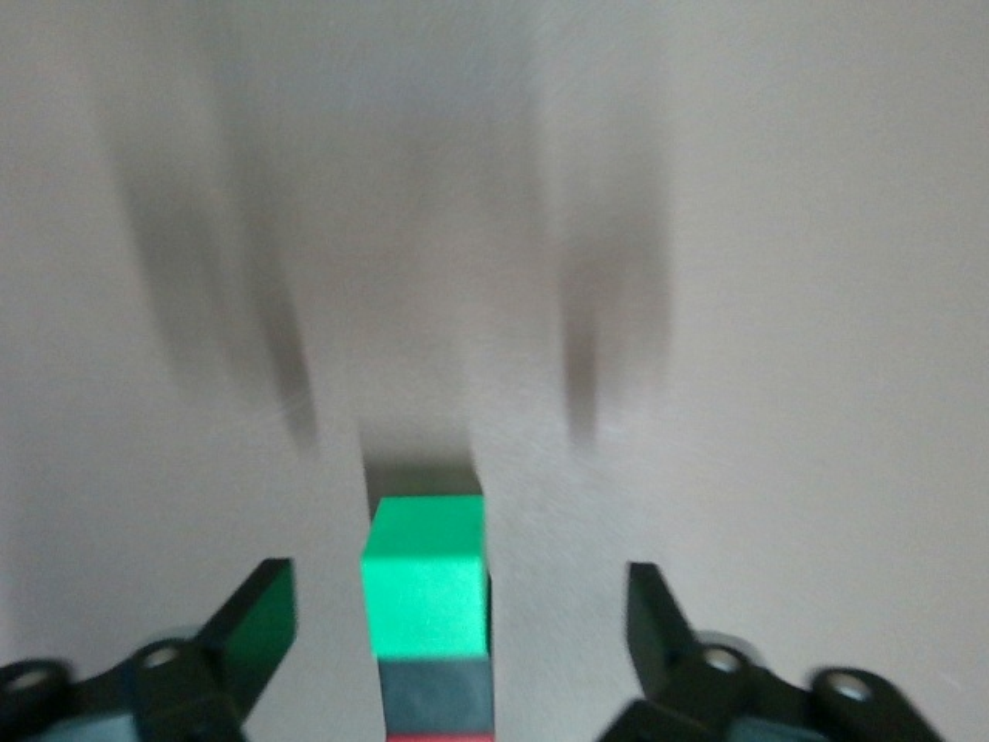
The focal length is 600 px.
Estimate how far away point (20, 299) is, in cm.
18.5
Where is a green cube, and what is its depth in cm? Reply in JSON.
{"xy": [424, 572], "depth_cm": 16.3}
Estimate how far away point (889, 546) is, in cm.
21.0
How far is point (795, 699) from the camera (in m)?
0.102
